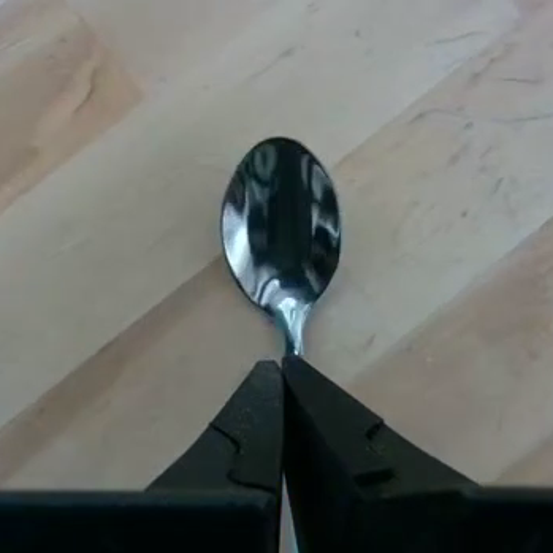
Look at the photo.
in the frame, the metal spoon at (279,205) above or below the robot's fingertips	above
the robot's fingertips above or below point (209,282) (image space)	below
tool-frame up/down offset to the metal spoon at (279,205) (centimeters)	3 up
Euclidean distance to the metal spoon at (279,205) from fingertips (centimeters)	4
